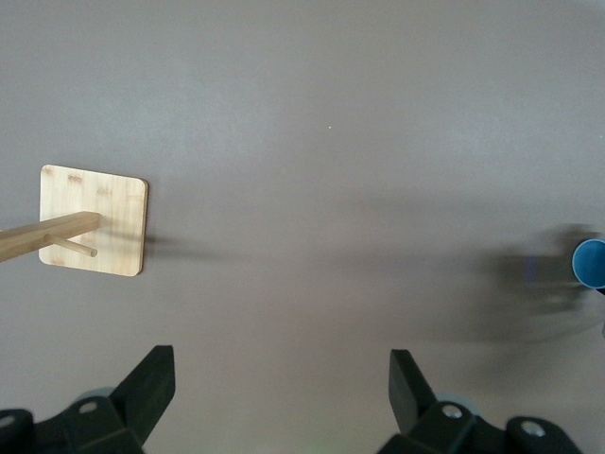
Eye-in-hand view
Which is farther from the spot the photo was taken from, the wooden peg stand at (95, 223) or the spot at (223, 424)? Use a full sentence.
Measured from the camera, the farther of the wooden peg stand at (95, 223) and the spot at (223, 424) is the spot at (223, 424).
Depth estimate for the spot at (53, 182), please. Measure in centimetres. No need to be exact. Use a full sentence.
Along the camera's viewing axis, the spot at (53, 182) is 57 cm out.
I'd like the distance from the camera to the spot at (270, 73). Measure in centimetres. No need to be exact. Use a full sentence.
The distance between the lens and the spot at (270, 73) is 55 cm.
For this image, is the camera closer to the spot at (330, 311) or not, when compared with the spot at (305, 22)? Return a boolean.
false
distance from camera to the spot at (60, 311)? Measure in centimetres. No need to be exact. Use a full sentence.
The spot at (60, 311) is at a depth of 62 cm.
please estimate depth for the spot at (157, 59)
Measure in centimetres. No need to be exact. Use a full sentence.
From the lens, the spot at (157, 59) is about 55 cm away.
